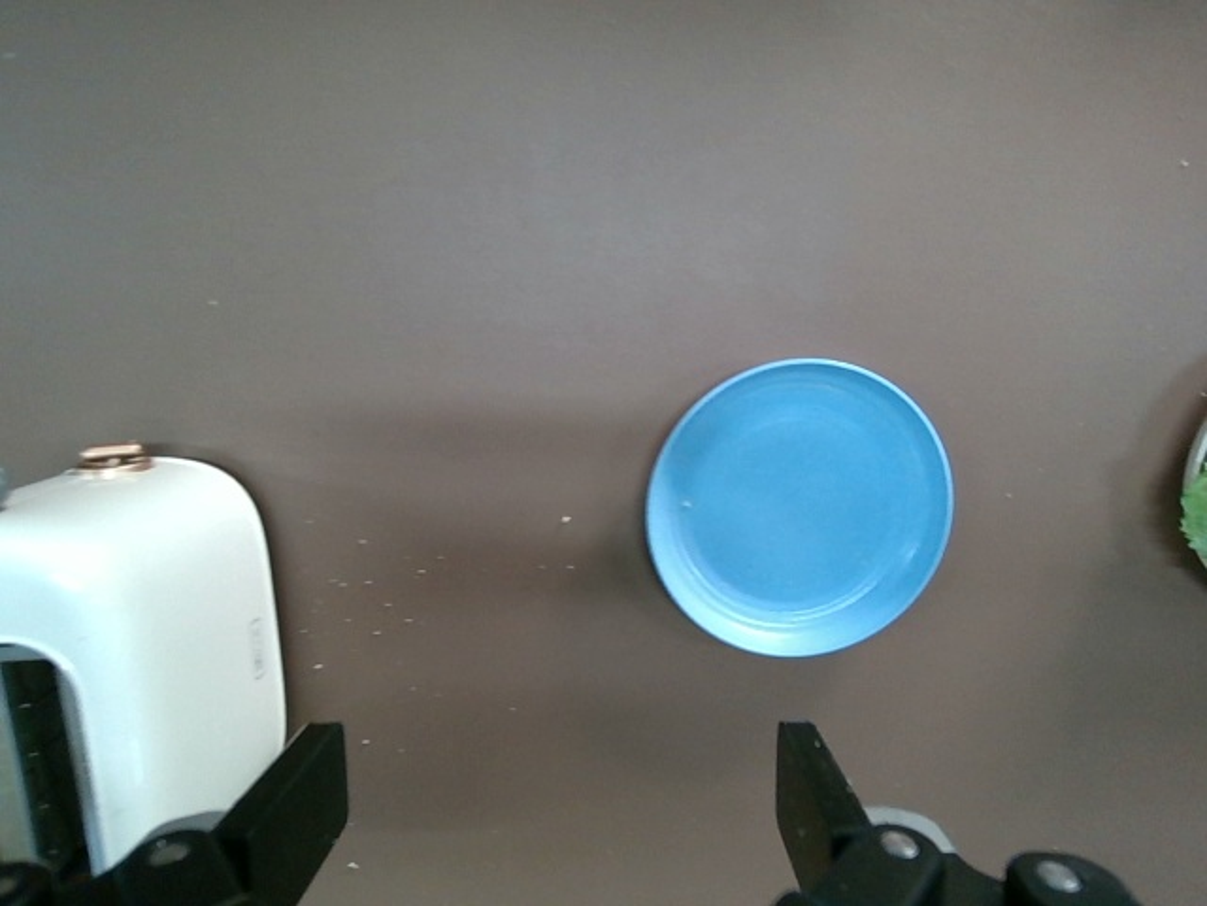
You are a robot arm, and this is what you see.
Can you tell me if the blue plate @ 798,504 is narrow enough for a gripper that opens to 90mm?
No

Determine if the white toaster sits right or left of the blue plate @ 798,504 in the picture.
Left

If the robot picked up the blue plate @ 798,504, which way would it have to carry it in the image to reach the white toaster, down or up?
Down

